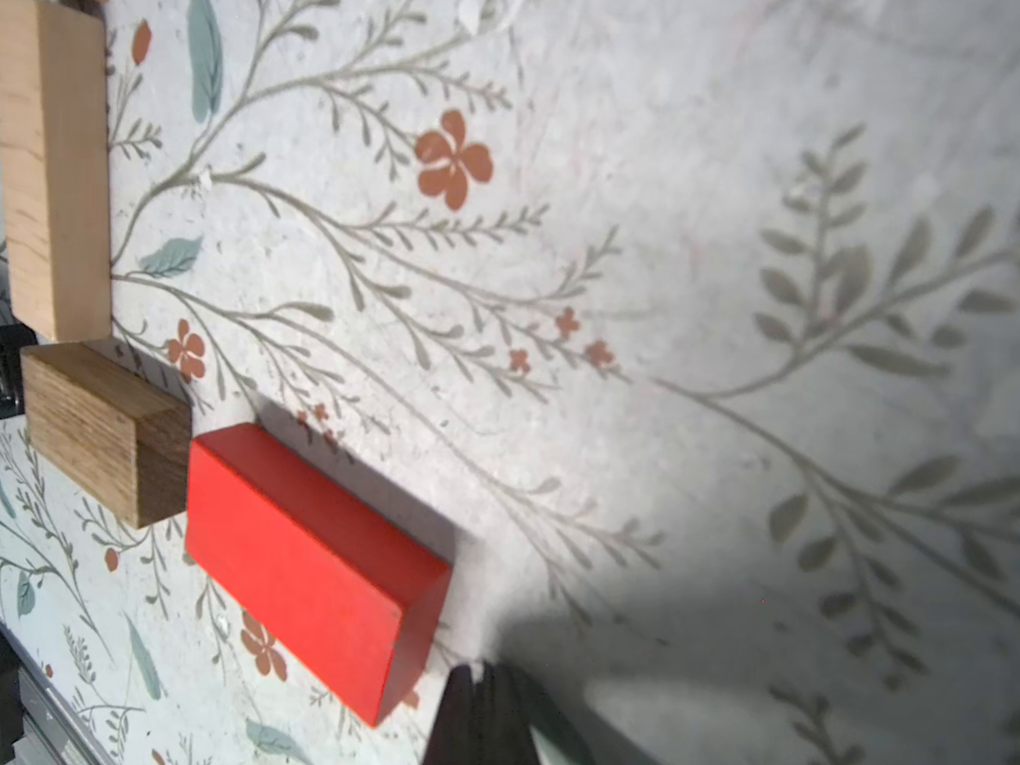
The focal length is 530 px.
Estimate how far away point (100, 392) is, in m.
0.135
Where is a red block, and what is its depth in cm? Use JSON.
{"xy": [311, 561], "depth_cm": 9.8}
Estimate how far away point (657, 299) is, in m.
0.075
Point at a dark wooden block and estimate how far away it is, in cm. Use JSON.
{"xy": [100, 428], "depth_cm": 13.4}
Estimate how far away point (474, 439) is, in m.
0.095
